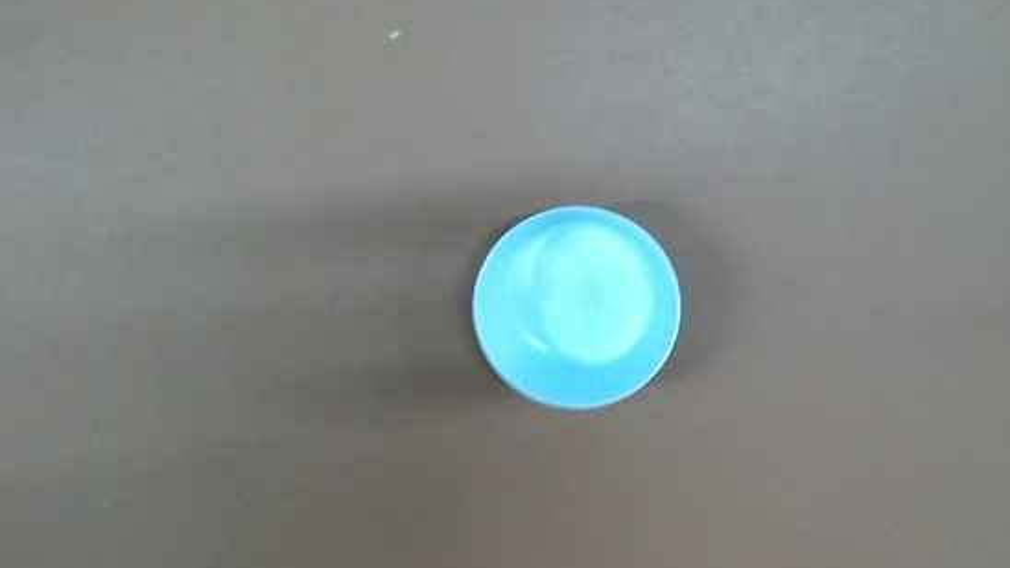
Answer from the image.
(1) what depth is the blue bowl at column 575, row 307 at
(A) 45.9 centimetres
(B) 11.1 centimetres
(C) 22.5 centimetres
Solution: (A) 45.9 centimetres
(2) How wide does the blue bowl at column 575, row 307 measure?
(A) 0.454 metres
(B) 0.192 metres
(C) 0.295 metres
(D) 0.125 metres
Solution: (D) 0.125 metres
